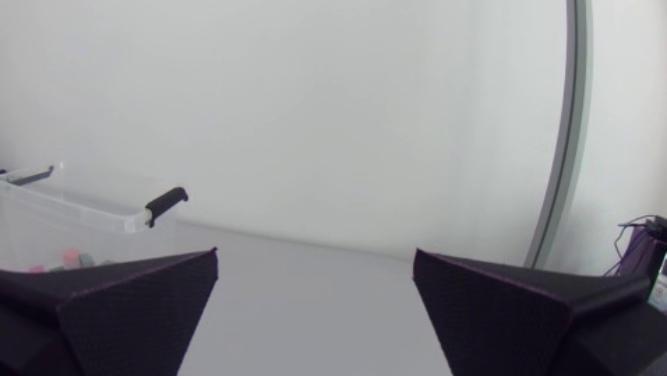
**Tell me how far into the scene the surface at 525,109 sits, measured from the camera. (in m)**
around 0.762 m

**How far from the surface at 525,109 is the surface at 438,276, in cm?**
around 88.4 cm

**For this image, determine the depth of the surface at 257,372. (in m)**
around 0.336 m

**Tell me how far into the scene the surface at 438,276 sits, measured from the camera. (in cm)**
around 8.6 cm

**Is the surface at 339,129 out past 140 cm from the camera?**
no

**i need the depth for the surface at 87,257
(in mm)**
around 292 mm

